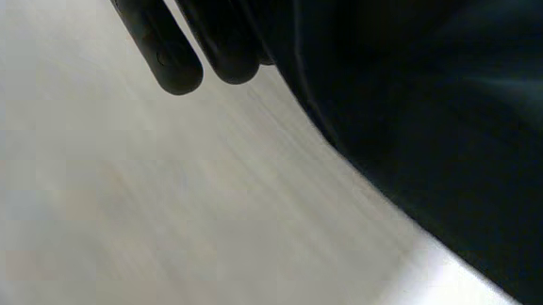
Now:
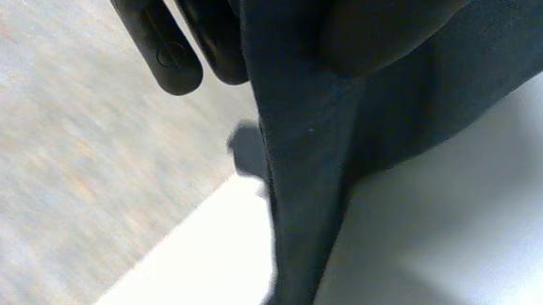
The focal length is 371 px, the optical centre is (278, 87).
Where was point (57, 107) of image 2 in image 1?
[184, 273]
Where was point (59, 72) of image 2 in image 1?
[184, 236]
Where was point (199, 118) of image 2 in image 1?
[322, 265]
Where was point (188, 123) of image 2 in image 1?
[312, 273]
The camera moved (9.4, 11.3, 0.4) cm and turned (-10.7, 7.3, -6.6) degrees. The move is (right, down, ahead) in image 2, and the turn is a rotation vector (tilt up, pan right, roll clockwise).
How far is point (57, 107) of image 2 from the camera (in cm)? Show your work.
Match in image 1: (184, 273)
Lens distortion: small
With the camera's turn undone = (184, 273) rotated by (10.7, -7.3, 6.6) degrees = (124, 185)
Shift in y = 185 - 107 = 78 px
Pixels from centre = 185 - 87 = 98 px
Depth = (focal length * move down - pixels from centre * move ahead) / shift = (371 * 11.3 - 98 * 0.4) / 78 = (4192.3 - 39.2) / 78 = 4153.1 / 78 = 53.2 cm
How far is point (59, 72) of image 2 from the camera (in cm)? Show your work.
Match in image 1: (184, 236)
Lens distortion: small
With the camera's turn undone = (184, 236) rotated by (10.7, -7.3, 6.6) degrees = (126, 151)
Shift in y = 151 - 72 = 79 px
Pixels from centre = 151 - 87 = 64 px
Depth = (focal length * move down - pixels from centre * move ahead) / shift = (371 * 11.3 - 64 * 0.4) / 79 = (4192.3 - 25.6) / 79 = 4166.7 / 79 = 52.7 cm
